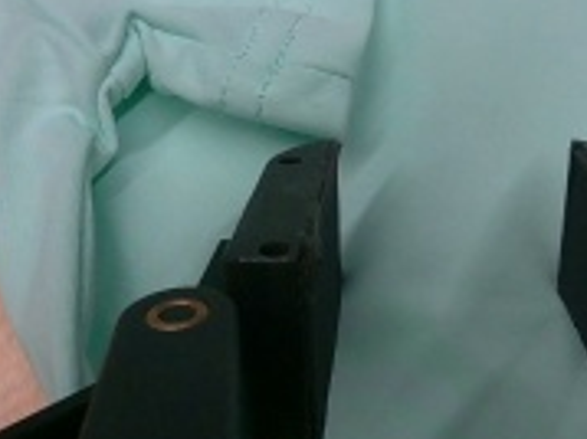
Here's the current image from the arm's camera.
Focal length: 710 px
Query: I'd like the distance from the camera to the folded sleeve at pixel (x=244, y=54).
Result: Approx. 107 millimeters.
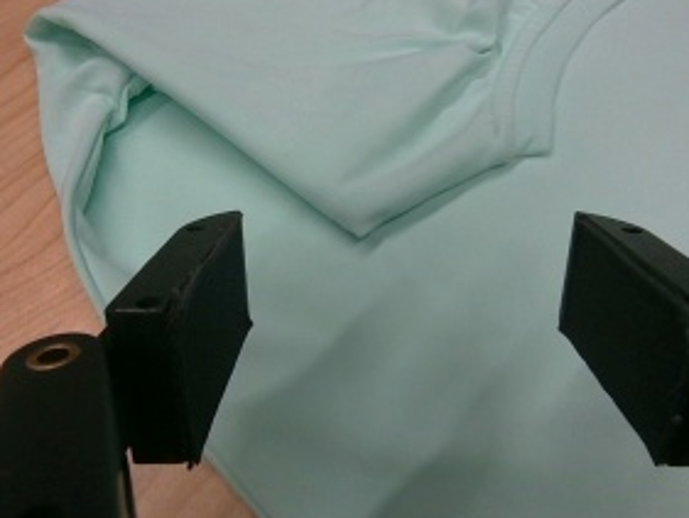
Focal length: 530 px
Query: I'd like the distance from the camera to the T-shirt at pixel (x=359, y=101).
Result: Approx. 165 millimeters.
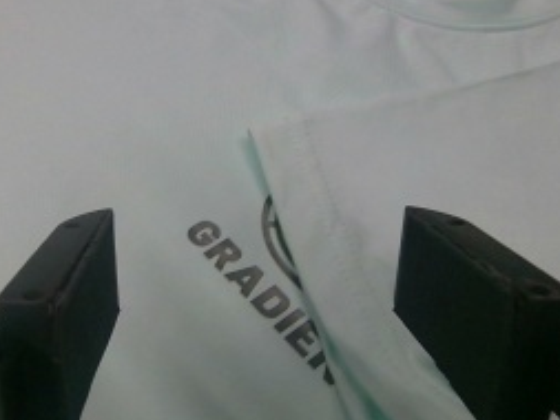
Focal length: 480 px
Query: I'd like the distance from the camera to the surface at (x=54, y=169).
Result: Approx. 147 millimeters.
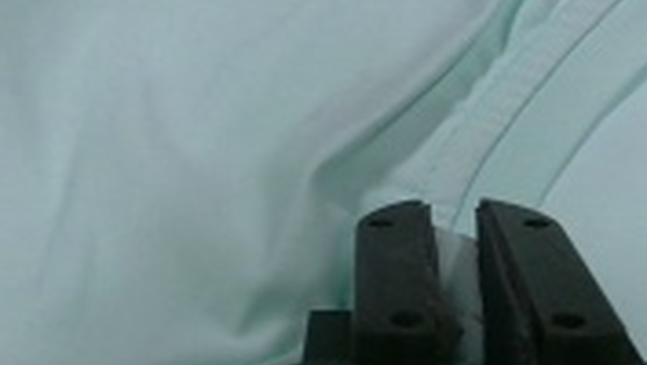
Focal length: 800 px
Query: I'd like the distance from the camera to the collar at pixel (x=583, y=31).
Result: Approx. 118 millimeters.
